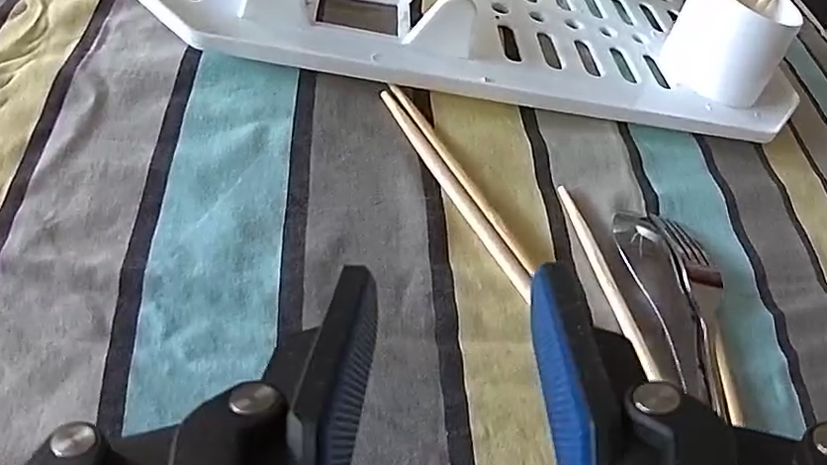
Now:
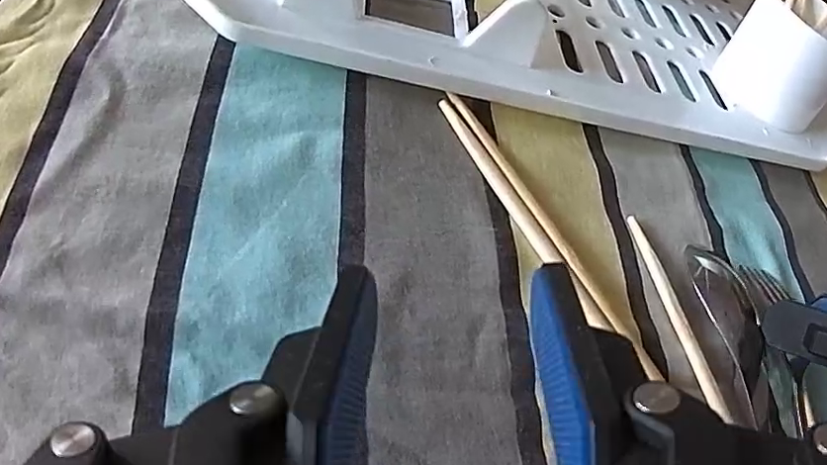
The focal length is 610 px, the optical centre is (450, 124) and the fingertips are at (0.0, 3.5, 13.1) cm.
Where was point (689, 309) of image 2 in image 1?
[616, 268]
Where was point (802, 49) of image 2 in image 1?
[740, 27]
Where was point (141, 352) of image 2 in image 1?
[116, 302]
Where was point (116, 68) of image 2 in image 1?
[100, 76]
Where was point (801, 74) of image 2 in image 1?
[742, 51]
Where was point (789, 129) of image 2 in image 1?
[735, 104]
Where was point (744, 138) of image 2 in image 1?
[686, 113]
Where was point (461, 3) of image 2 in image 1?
[405, 6]
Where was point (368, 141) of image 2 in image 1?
[314, 128]
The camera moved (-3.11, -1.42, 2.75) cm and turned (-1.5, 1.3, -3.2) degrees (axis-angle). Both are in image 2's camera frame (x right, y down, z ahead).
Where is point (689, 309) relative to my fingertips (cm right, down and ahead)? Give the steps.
In image 1: (616, 268)
Lens distortion: too large to triangulate
Depth by eye ≈ 20.9 cm
Right of the camera ≈ 9.0 cm
Down from the camera ≈ 6.9 cm
Offset = (right, down, depth) - fingertips = (9.0, 6.9, 20.9) - (0.0, 3.5, 13.1) = (9.0, 3.4, 7.8) cm
Is that point where the fingertips would close? no
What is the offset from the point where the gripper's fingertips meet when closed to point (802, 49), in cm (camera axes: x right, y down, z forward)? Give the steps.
In image 1: (740, 27)
Lens distortion: too large to triangulate
Depth by eye ≈ 26.9 cm
Right of the camera ≈ 17.8 cm
Down from the camera ≈ -3.8 cm
Offset = (right, down, depth) - fingertips = (17.8, -3.8, 26.9) - (0.0, 3.5, 13.1) = (17.8, -7.3, 13.8) cm
Is that point where the fingertips would close? no
